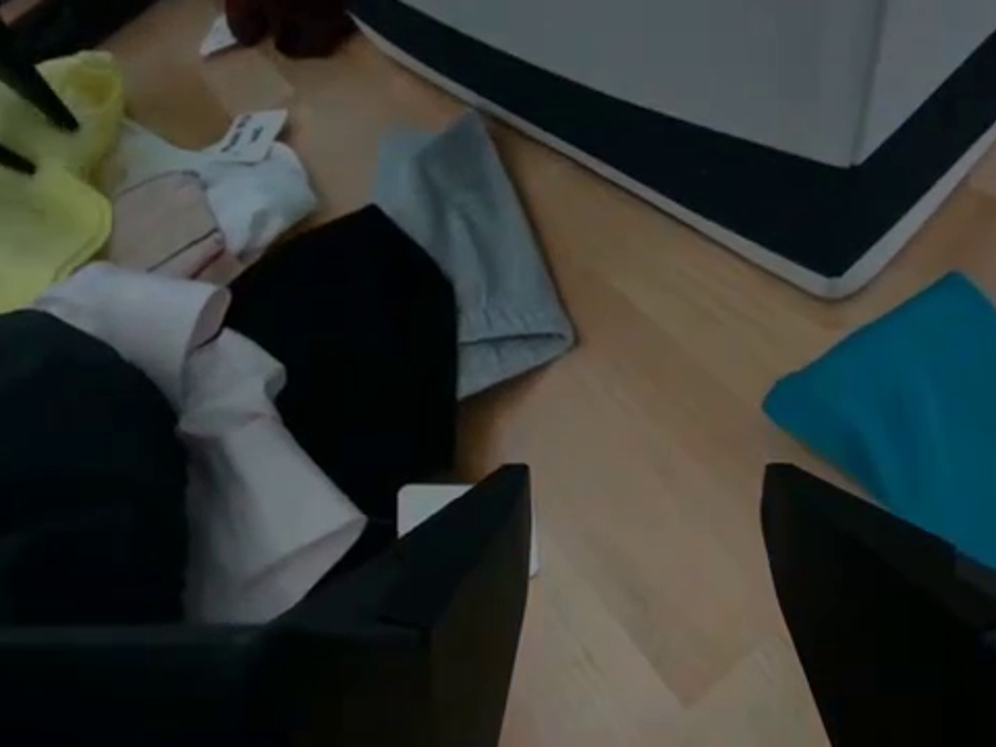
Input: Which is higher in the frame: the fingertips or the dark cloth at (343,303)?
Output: the dark cloth at (343,303)
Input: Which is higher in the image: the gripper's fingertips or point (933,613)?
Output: the gripper's fingertips
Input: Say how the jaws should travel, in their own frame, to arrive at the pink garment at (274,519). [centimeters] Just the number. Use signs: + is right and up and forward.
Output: [-11.6, -7.1, +10.2]
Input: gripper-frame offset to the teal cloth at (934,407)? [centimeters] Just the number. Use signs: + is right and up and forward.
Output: [+10.0, -2.7, +9.7]
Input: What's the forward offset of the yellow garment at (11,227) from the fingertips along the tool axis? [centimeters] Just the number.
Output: 25.4
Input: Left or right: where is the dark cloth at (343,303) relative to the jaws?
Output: left
